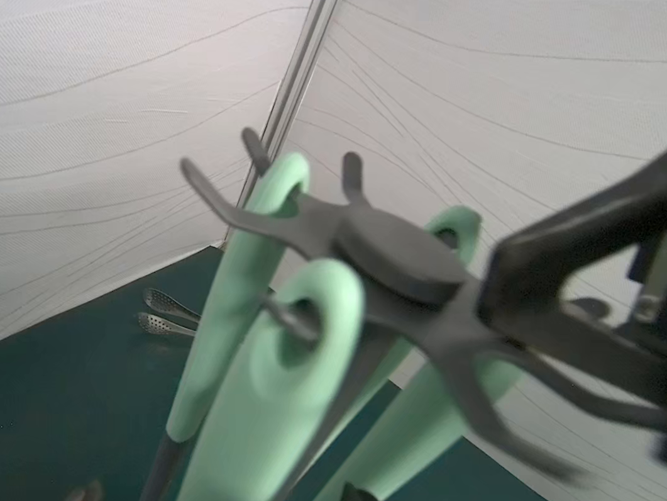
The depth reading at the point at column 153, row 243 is 25 inches.
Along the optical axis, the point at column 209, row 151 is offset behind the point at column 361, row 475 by 20 inches.
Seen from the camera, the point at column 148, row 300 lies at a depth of 22 inches.
